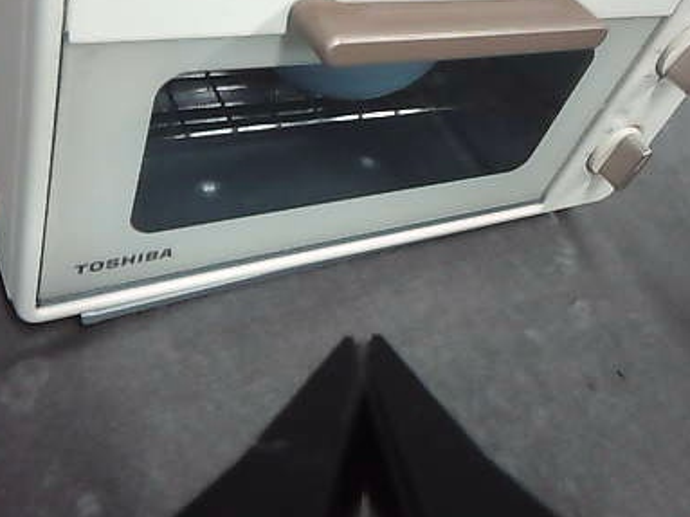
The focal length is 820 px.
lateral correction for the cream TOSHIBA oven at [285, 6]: 2.8 centimetres to the left.
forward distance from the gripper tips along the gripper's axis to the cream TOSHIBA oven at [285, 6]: 17.4 centimetres.
